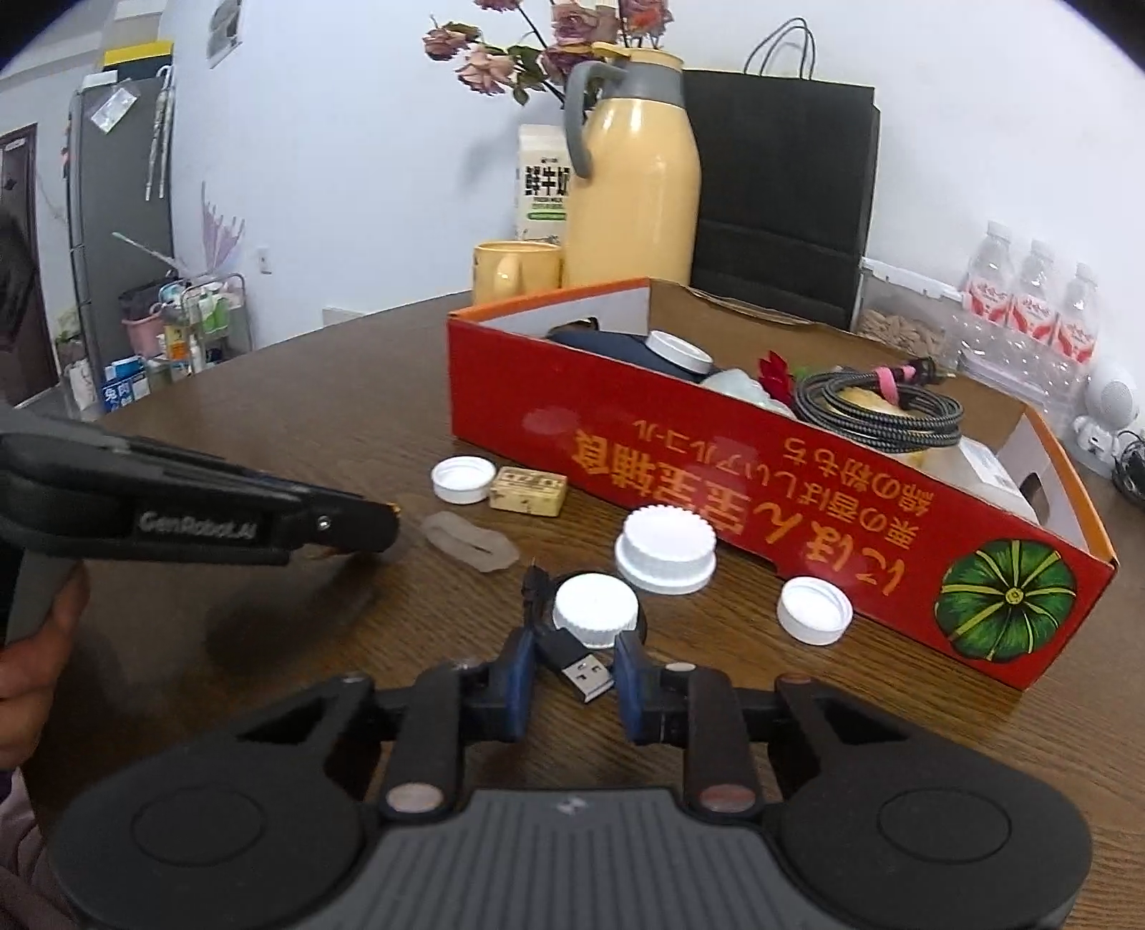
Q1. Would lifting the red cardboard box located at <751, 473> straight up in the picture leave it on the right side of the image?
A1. yes

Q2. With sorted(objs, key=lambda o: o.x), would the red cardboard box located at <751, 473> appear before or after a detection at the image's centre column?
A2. after

